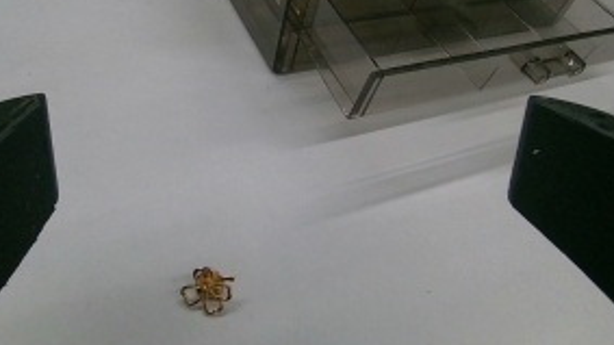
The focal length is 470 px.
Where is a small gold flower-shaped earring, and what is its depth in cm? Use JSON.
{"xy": [207, 289], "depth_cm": 18.0}
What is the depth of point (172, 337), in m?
0.17
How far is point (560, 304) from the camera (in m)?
0.20
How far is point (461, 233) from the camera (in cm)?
21.9
